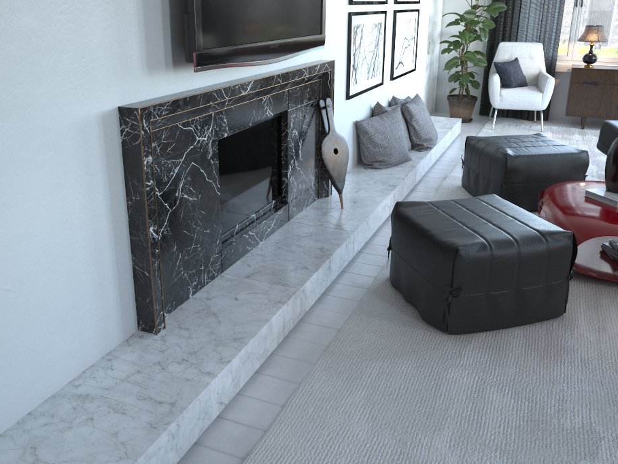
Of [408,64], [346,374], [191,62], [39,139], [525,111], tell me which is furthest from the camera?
[525,111]

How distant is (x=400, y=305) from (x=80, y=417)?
4.53 ft

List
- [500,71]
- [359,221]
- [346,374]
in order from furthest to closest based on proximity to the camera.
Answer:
[500,71] > [359,221] > [346,374]

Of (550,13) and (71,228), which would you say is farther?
(550,13)

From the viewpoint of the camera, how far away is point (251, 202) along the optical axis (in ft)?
9.04

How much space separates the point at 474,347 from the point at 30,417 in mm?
1506

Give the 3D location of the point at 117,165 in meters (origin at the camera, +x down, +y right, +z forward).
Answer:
(-0.20, -0.59, 1.84)

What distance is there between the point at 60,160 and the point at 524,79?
5.44 m

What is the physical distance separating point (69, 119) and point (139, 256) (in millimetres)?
525

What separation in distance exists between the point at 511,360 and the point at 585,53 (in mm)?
5132

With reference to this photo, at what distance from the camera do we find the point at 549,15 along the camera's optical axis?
6.13m

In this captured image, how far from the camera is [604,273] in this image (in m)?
2.84

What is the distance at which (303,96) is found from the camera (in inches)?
118

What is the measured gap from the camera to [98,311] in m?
1.87

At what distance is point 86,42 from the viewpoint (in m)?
1.63

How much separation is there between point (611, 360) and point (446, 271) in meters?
0.65

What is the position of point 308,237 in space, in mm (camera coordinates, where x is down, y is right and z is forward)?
(23, -4, 2879)

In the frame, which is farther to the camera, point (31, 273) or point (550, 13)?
point (550, 13)

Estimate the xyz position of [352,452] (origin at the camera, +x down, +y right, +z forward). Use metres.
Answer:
(0.62, 0.12, 1.76)

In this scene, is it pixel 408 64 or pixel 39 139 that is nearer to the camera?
pixel 39 139

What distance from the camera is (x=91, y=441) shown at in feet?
5.13

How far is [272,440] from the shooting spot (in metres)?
1.80

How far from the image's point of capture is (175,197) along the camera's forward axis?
209 cm
